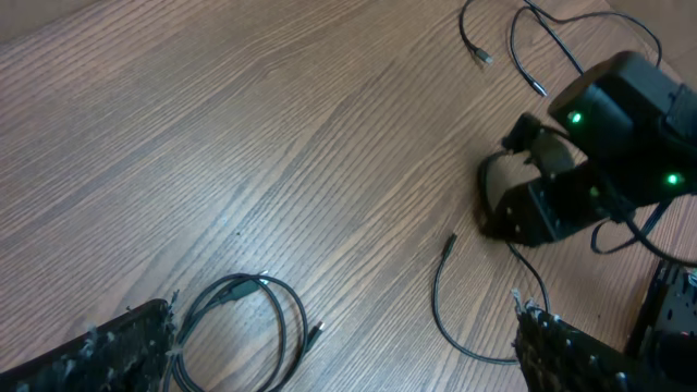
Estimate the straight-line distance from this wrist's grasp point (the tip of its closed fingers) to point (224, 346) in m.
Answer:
0.28

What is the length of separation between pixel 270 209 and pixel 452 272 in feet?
0.73

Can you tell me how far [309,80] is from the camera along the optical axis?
1.429 ft

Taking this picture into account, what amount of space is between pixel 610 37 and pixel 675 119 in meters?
0.54

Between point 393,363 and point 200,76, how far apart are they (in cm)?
37.5

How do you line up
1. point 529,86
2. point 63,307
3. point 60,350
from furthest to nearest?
1. point 529,86
2. point 63,307
3. point 60,350

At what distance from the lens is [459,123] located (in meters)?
0.49

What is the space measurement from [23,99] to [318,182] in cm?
29.4

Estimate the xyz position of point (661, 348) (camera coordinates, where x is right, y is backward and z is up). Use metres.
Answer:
(0.374, -0.421, -0.183)

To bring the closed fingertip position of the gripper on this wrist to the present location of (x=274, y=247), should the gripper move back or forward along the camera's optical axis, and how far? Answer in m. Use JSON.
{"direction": "forward", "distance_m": 0.269}

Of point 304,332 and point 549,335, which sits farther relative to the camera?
point 304,332

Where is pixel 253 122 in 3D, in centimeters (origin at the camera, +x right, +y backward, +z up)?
(-10.8, -39.7, 8.3)

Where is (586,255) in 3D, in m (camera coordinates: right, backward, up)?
(0.330, -0.488, -0.082)

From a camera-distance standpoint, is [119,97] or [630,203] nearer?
[630,203]

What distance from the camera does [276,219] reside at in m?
0.37

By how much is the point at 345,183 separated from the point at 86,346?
349 mm

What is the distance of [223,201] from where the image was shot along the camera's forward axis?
363 mm

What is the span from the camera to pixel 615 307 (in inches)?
18.81

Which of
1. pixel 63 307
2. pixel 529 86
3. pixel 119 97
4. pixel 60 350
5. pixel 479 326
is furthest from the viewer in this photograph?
pixel 529 86

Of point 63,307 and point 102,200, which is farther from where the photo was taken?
point 102,200

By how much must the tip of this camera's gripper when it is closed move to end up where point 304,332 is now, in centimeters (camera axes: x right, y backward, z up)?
(-4.3, -25.2, -10.0)

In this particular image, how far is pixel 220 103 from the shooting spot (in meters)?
0.39

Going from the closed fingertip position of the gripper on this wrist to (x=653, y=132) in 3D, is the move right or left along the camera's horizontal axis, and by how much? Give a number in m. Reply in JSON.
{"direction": "right", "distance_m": 0.229}

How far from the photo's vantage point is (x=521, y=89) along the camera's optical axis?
544mm

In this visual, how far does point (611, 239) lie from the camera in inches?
20.13

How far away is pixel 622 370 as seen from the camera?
62 millimetres

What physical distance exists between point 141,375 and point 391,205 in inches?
13.87
